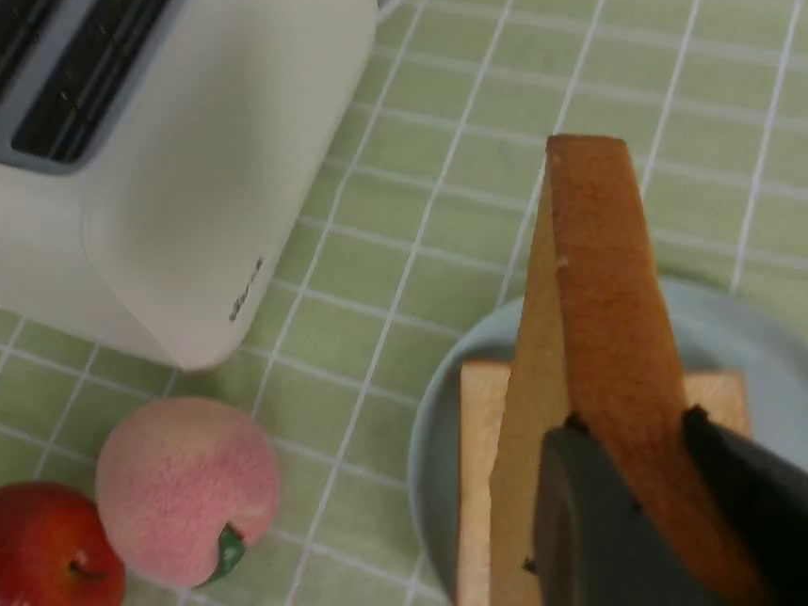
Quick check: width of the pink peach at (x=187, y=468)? Approximately 76 mm.
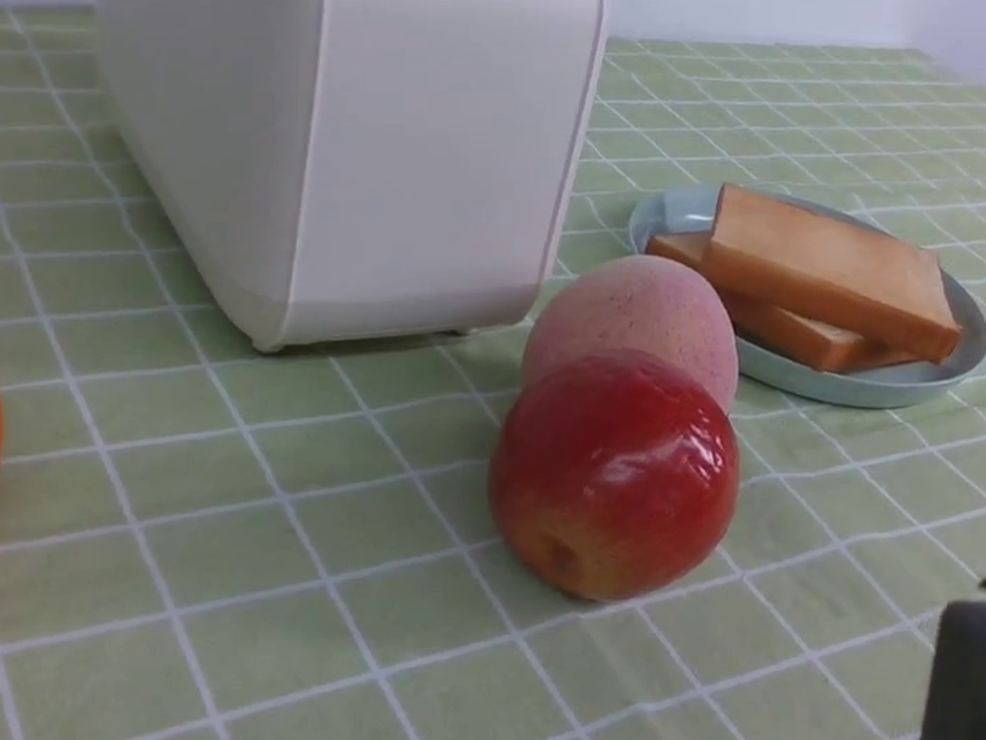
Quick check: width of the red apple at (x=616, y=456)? Approximately 77 mm.
